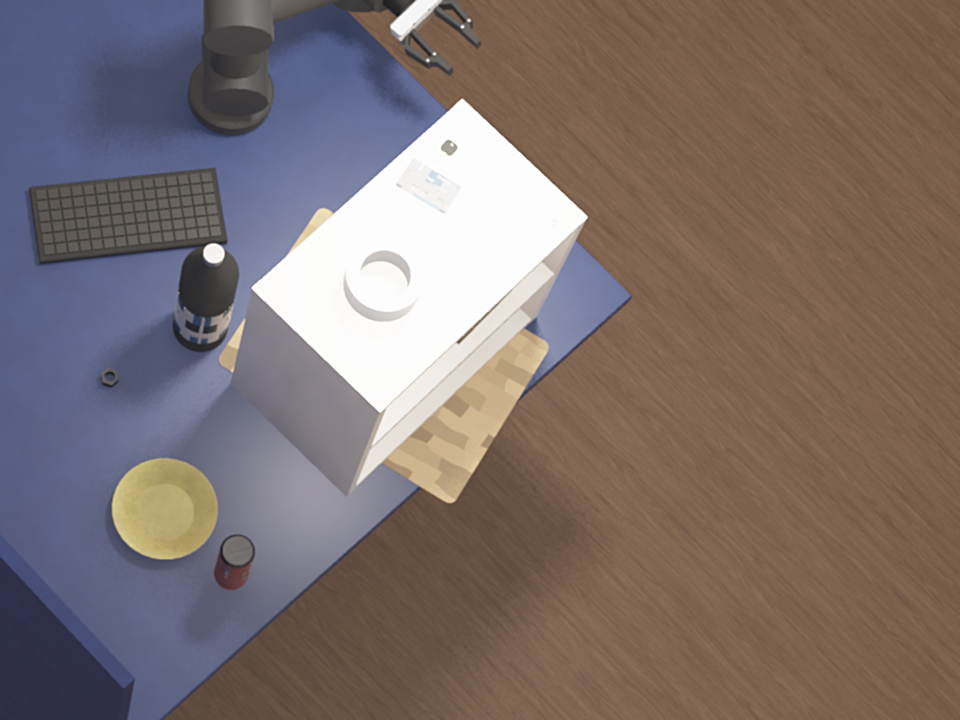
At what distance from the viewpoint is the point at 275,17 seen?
13.895 ft

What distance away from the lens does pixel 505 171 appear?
408.2 centimetres

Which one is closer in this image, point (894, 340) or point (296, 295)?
point (296, 295)

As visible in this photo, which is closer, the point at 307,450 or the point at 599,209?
the point at 307,450

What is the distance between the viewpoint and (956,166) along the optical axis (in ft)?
18.272

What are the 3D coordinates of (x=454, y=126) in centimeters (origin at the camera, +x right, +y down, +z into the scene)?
(-3.8, -34.8, 409.4)

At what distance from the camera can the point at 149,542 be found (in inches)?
166.36

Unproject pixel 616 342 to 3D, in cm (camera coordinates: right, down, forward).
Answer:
(26.4, -3.4, 531.8)

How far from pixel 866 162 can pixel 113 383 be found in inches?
74.30

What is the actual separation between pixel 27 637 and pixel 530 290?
3.127ft

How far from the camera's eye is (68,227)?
437.1 centimetres

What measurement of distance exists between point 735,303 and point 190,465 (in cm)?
149.7

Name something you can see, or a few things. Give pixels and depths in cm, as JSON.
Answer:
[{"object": "bottle", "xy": [205, 298], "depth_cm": 413.5}, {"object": "card", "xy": [428, 186], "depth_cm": 405.3}]

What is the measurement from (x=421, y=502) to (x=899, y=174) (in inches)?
47.97

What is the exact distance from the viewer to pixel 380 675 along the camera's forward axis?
501.9 centimetres

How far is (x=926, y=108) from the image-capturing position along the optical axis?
18.385 ft

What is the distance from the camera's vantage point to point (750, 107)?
5540 millimetres

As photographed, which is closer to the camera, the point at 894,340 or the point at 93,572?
the point at 93,572
